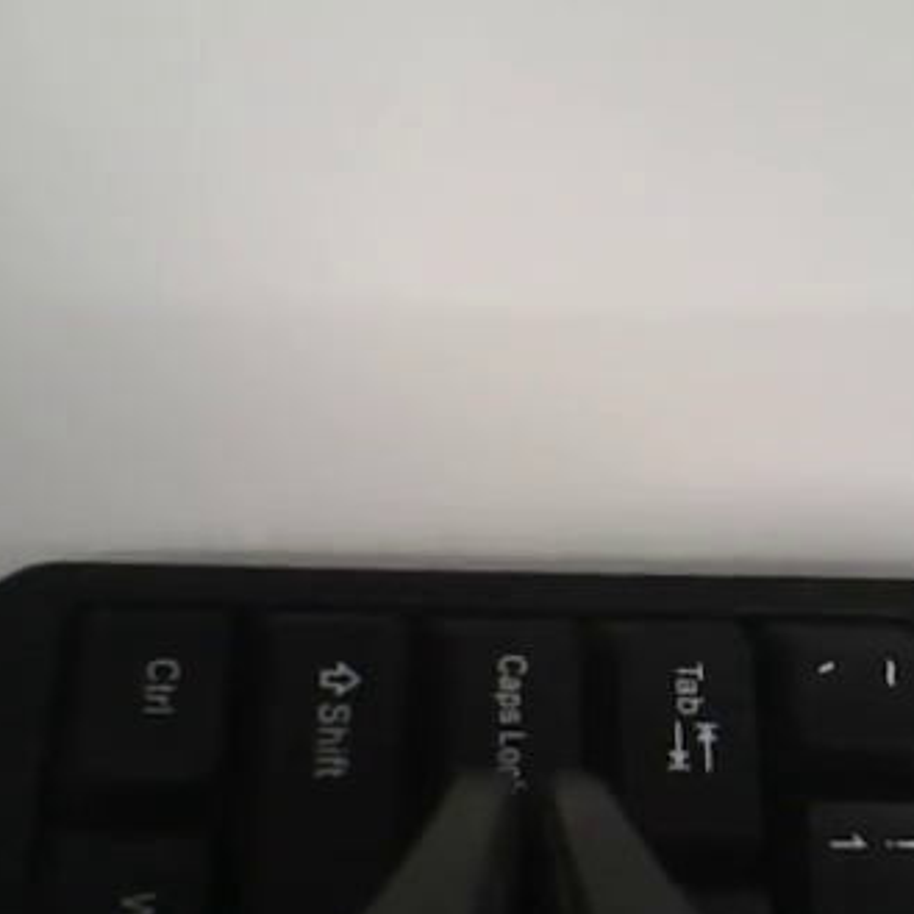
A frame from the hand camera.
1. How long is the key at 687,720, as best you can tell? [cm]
My estimate is 2.7 cm.
